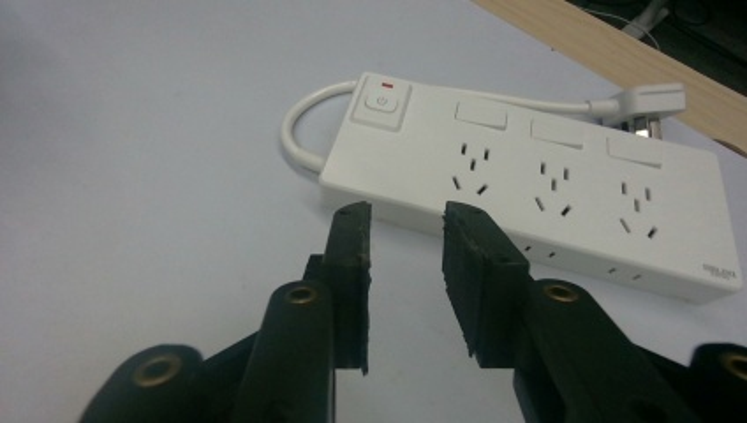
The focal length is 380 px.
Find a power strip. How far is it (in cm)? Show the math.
Pixel: (603, 198)
Edge pixels: (339, 135), (732, 235)
Apparent span = √((732 - 339)² + (235 - 135)²) = 406 px
Physical span ≈ 21.2 cm
Depth = focal length · physical span / apparent span = 380 · 21.2 / 406 = 19.8 cm
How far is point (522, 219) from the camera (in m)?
0.194
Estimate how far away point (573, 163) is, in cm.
21.2
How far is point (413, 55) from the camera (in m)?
0.284
